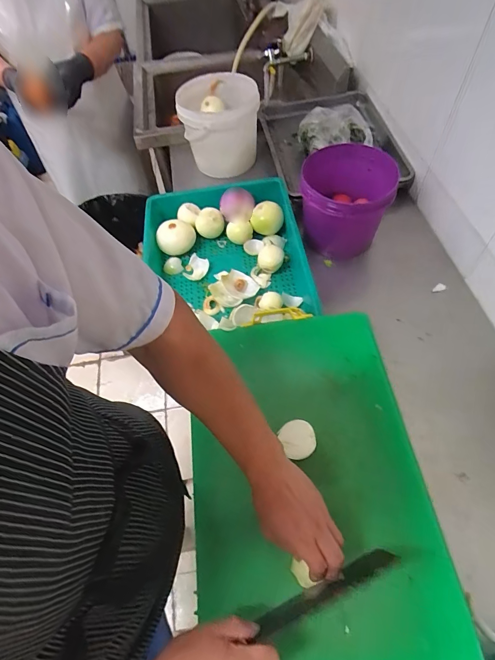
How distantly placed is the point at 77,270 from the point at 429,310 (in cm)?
77.3

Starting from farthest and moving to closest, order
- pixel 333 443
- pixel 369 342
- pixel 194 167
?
pixel 194 167
pixel 369 342
pixel 333 443

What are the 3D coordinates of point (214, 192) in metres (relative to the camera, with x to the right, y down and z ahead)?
(-0.086, -0.357, 0.945)

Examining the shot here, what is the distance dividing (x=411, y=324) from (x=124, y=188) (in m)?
1.189

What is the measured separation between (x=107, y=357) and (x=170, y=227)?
845 mm

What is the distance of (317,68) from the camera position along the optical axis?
1.097 metres

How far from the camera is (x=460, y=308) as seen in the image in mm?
823

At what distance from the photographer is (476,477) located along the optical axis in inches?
26.27

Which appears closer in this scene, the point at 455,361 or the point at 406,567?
the point at 406,567

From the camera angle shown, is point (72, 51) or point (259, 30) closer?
point (72, 51)

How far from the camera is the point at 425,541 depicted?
0.518 meters

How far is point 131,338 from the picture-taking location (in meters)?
0.390

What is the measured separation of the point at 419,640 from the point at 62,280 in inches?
23.31

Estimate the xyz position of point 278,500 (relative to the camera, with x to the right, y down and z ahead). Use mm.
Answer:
(39, 212, 452)

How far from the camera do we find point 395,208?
994mm

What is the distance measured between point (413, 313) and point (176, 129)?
0.870m

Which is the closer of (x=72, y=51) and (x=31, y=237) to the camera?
(x=31, y=237)

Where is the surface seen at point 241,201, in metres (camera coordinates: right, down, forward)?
(-0.015, -0.330, 0.936)

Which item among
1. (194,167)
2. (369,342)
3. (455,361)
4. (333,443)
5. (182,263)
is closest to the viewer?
(333,443)

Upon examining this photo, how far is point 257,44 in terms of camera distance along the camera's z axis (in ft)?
4.727

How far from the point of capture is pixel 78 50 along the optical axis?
104.1 centimetres

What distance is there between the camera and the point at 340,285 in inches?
36.48

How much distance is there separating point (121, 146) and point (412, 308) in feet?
3.888
